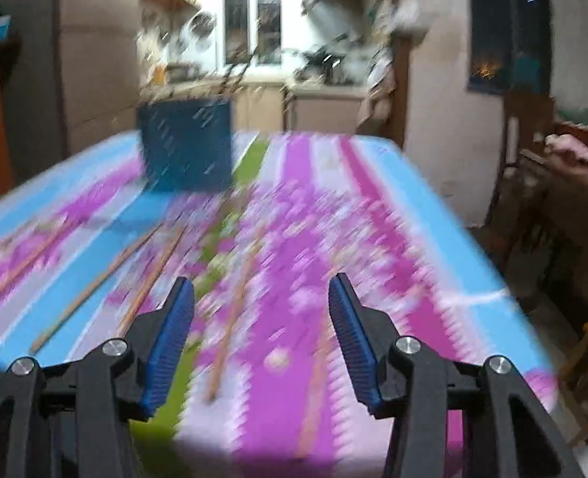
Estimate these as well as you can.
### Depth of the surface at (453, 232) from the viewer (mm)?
~404 millimeters

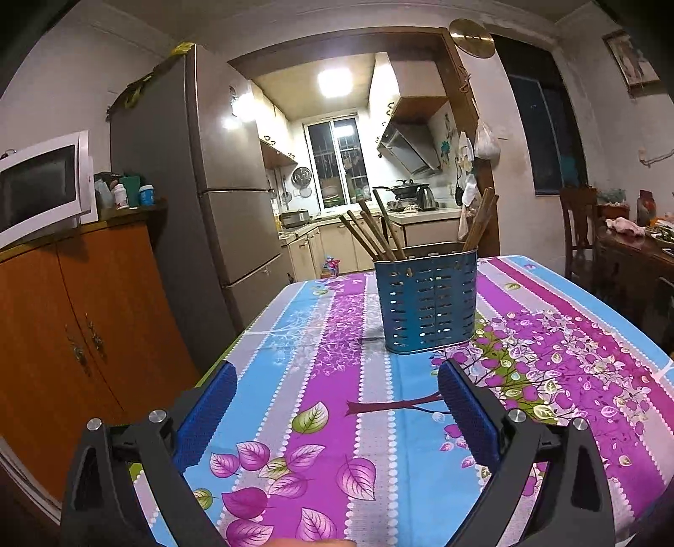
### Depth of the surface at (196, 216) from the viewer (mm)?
~824 millimeters

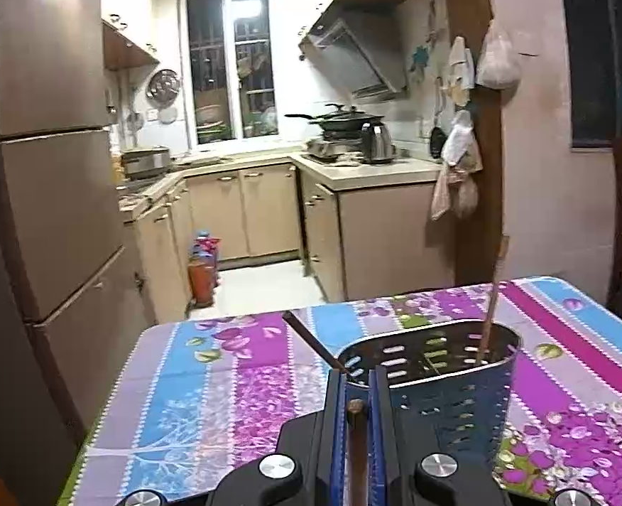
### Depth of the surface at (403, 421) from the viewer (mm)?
~94 millimeters

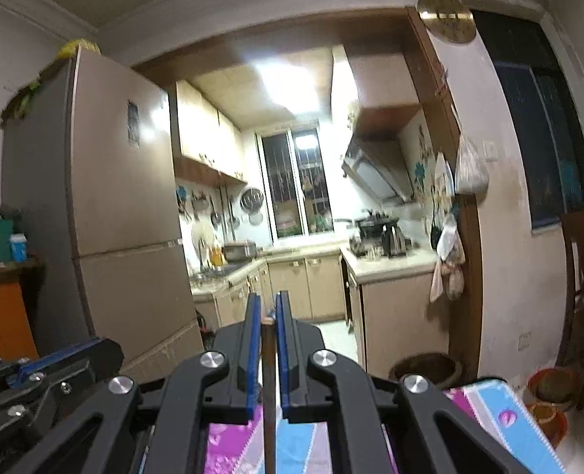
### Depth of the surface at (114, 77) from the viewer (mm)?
~807 millimeters

